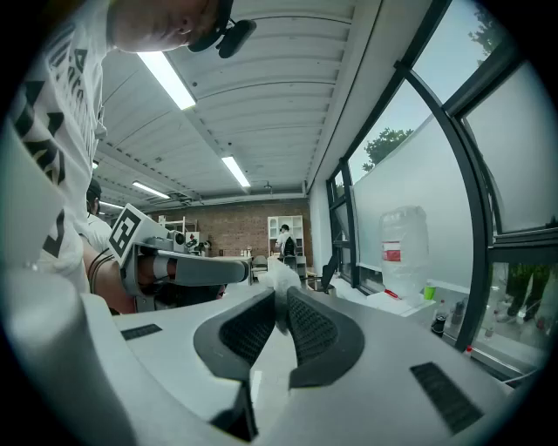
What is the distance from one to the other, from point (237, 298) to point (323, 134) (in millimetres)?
2353

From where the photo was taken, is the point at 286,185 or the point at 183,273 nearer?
the point at 183,273

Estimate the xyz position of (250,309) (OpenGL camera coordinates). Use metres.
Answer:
(-0.020, -0.056, -0.076)

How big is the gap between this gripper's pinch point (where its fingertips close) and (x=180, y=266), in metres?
0.11

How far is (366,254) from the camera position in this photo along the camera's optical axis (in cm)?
165.7

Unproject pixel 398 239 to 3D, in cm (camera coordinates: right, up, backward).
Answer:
(54.8, -7.3, -49.9)

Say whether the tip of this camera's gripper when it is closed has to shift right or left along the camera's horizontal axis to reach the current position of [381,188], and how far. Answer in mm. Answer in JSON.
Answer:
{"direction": "right", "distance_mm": 1152}

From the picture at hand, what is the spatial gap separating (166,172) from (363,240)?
429.8cm

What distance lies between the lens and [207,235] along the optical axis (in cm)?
400.2

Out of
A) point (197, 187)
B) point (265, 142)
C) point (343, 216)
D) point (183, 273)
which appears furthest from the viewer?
point (197, 187)

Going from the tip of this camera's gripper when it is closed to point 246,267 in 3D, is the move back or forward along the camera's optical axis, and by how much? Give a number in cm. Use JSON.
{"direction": "forward", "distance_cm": 5.7}

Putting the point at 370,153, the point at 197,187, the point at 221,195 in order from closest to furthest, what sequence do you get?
the point at 370,153
the point at 197,187
the point at 221,195

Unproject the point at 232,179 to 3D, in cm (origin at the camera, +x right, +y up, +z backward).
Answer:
(-126.8, 115.2, -317.2)

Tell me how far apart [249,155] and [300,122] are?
1.17 metres

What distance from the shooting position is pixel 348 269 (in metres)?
2.30

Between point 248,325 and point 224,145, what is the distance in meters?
2.63

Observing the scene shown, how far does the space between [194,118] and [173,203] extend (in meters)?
3.67

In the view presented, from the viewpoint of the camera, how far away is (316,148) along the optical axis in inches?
89.67

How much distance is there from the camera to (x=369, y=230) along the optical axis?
1589mm

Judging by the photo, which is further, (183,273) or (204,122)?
(204,122)

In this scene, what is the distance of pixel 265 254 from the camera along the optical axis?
3.84 meters

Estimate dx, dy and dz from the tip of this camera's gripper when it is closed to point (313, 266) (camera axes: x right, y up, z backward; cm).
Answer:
(92.4, -117.5, -353.3)

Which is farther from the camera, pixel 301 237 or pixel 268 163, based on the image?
pixel 301 237

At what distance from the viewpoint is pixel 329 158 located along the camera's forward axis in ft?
7.20

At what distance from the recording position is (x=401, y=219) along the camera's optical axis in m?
0.50

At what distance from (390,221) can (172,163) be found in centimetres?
353.3

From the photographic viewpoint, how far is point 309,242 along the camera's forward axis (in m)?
3.78
